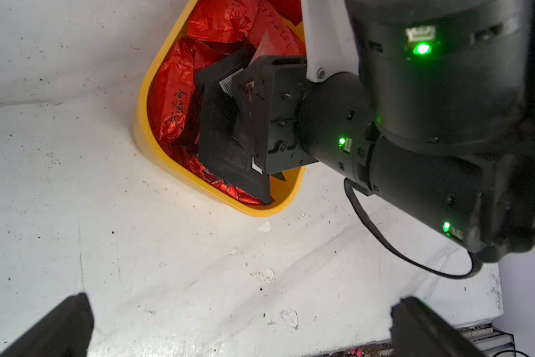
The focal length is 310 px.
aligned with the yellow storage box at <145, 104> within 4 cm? nope
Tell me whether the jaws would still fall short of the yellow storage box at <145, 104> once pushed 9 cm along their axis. yep
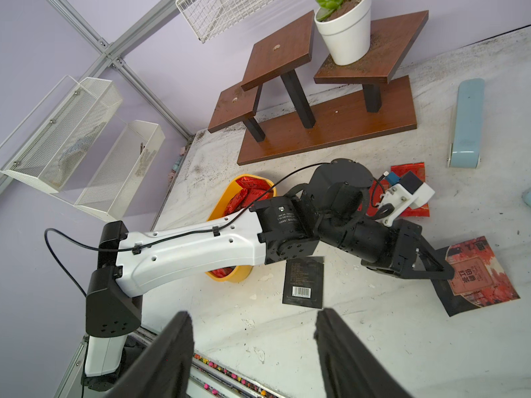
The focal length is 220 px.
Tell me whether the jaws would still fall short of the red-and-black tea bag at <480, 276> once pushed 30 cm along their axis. nope
